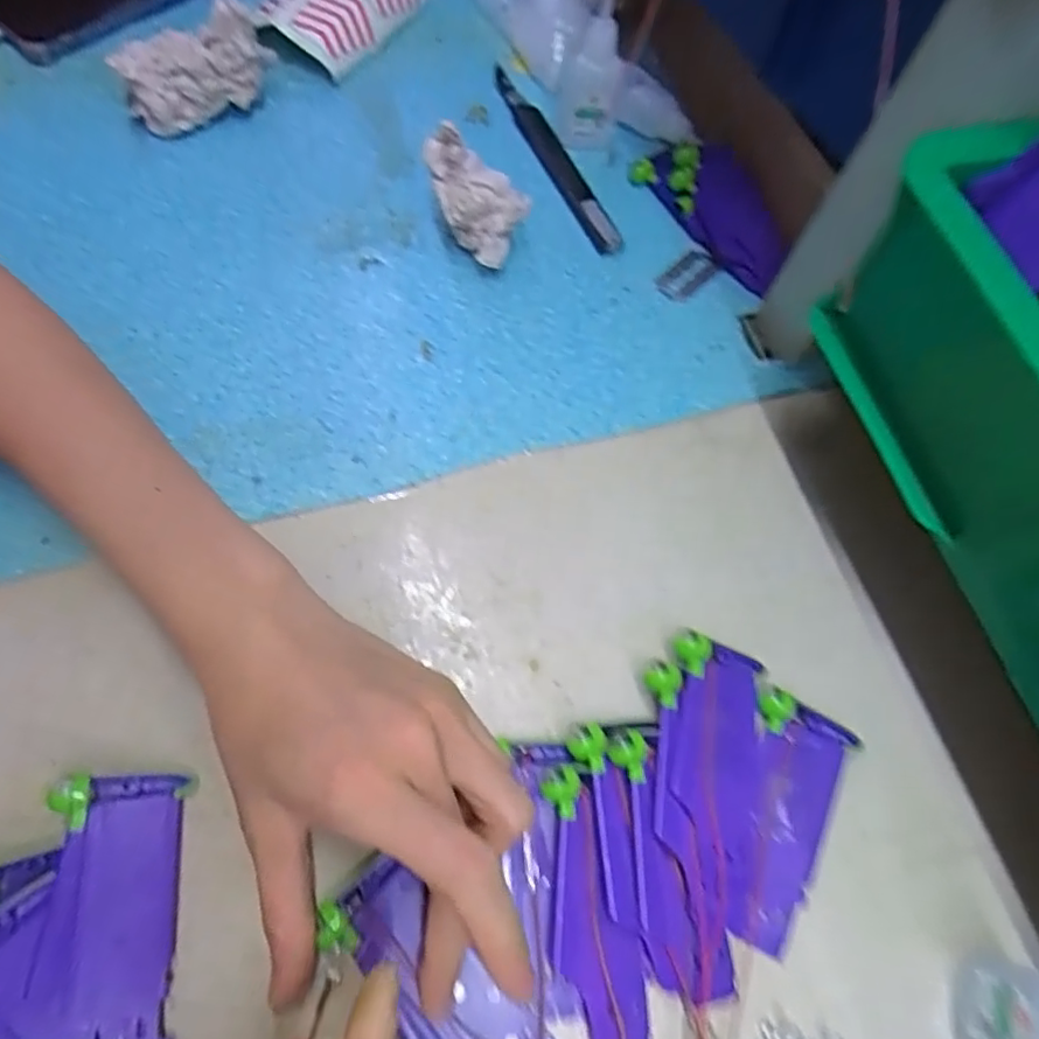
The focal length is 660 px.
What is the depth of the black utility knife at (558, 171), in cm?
40.2
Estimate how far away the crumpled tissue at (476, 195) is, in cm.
34.0
